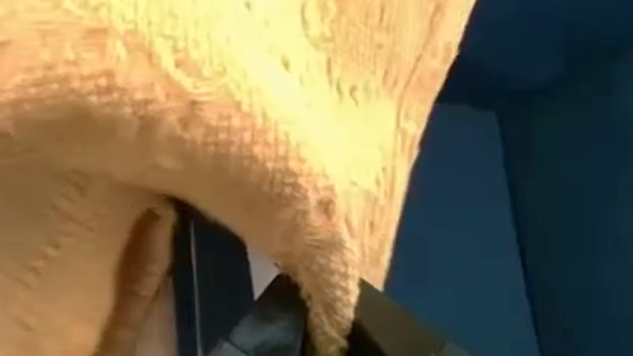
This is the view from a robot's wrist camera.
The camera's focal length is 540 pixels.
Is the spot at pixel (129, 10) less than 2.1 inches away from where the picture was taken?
No.
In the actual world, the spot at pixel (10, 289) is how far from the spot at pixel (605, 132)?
13 inches.
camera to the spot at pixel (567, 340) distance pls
14 inches.
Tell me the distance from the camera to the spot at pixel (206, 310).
8 inches.
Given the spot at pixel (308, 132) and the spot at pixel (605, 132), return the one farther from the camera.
The spot at pixel (605, 132).
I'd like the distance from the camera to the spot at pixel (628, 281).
13 inches.
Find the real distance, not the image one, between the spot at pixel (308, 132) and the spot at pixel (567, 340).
13 inches.
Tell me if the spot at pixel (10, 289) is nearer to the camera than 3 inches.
No.
